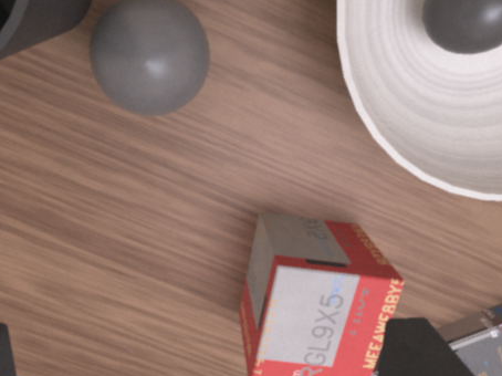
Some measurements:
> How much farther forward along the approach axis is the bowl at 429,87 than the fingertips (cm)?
about 14.1 centimeters
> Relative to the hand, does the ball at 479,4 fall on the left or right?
right
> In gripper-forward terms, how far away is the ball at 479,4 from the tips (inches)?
about 4.0 inches
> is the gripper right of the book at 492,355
no
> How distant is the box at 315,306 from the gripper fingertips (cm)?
about 12.1 centimeters
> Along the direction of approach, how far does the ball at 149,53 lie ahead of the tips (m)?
about 0.091 meters
